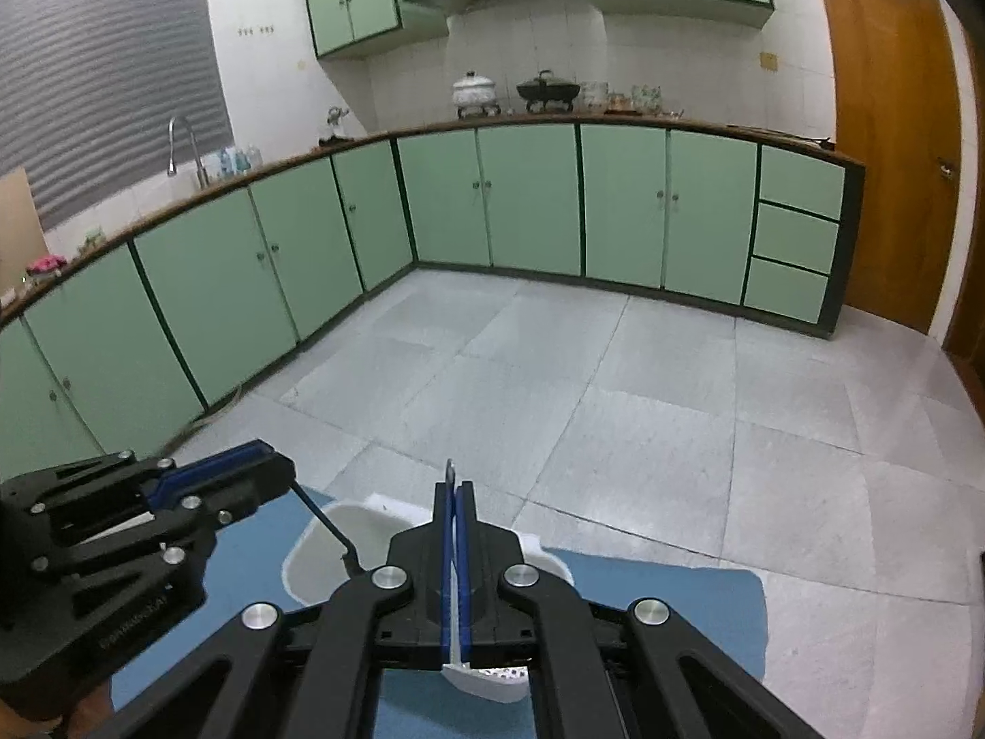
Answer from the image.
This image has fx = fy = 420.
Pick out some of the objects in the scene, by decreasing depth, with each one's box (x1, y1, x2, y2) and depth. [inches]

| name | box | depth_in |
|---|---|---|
| green kitchen cabinet | [398, 130, 491, 265] | 72.4 |
| green kitchen cabinet | [332, 141, 412, 290] | 70.5 |
| white cooking pot | [452, 70, 497, 108] | 65.7 |
| green kitchen cabinet | [478, 124, 580, 275] | 64.4 |
| green kitchen cabinet | [249, 159, 362, 339] | 60.6 |
| green kitchen cabinet | [581, 125, 667, 288] | 54.9 |
| green kitchen cabinet | [134, 190, 298, 403] | 49.7 |
| green kitchen cabinet | [664, 131, 757, 304] | 47.7 |
| green kitchen cabinet | [24, 247, 202, 455] | 37.9 |

